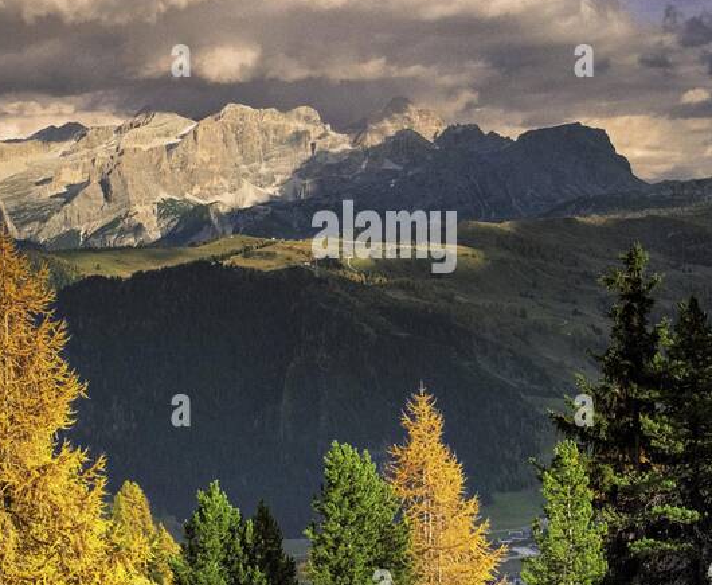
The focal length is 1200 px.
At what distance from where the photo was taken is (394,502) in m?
48.6

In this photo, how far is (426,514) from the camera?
1852 inches

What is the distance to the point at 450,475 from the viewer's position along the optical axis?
47.2 m

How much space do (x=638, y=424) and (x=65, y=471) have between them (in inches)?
823

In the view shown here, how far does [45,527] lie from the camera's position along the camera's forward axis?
29.9m

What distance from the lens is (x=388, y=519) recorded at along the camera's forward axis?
4802cm

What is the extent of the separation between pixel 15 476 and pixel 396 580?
21746 millimetres

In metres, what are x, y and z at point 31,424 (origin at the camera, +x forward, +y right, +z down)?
(29.80, -7.99, 3.26)

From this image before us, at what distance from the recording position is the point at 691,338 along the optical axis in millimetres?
41289

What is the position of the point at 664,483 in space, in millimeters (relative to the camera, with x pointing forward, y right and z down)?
(41034, 10613, 6574)

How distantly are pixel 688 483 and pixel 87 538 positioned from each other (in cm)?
2142

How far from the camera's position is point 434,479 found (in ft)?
152

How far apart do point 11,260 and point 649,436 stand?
22247 mm

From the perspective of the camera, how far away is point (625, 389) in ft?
138

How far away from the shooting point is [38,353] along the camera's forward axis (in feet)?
99.4

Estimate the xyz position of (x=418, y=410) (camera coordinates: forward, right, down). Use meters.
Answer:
(48.55, 2.54, 4.80)
